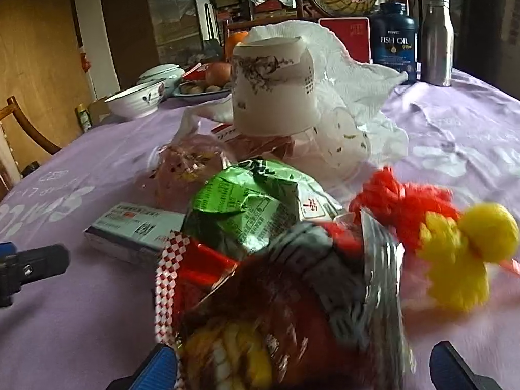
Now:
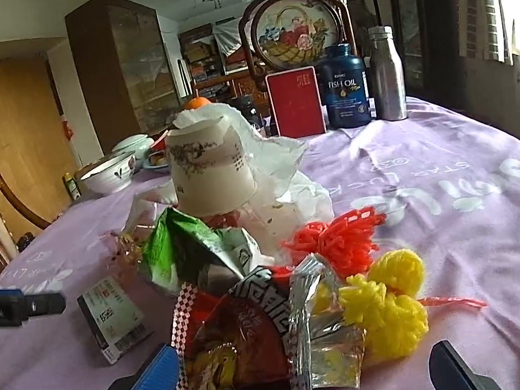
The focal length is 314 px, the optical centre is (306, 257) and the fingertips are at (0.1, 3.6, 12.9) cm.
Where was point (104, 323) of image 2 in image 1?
[146, 236]
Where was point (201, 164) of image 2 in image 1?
[273, 80]
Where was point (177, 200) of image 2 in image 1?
[232, 118]
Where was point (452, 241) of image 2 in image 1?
[515, 202]
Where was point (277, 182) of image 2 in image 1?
[363, 110]
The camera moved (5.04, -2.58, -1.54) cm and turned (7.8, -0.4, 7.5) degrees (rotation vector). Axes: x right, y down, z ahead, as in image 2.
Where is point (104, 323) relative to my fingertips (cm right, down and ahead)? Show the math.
Match in image 1: (146, 236)
Lens distortion: too large to triangulate
Estimated depth ≈ 20.6 cm
Right of the camera ≈ -15.9 cm
Down from the camera ≈ 5.2 cm
From the fingertips = (right, down, depth) - fingertips = (-15.9, 5.2, 20.6) - (0.1, 3.6, 12.9) = (-16.0, 1.6, 7.7) cm
Would the fingertips close on that exact spot? no
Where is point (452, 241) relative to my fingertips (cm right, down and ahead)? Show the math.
Match in image 1: (515, 202)
Lens distortion: too large to triangulate
Estimated depth ≈ 23.7 cm
Right of the camera ≈ 12.0 cm
Down from the camera ≈ -1.3 cm
From the fingertips = (right, down, depth) - fingertips = (12.0, -1.3, 23.7) - (0.1, 3.6, 12.9) = (11.9, -4.9, 10.8) cm
Would the fingertips close on that exact spot? no
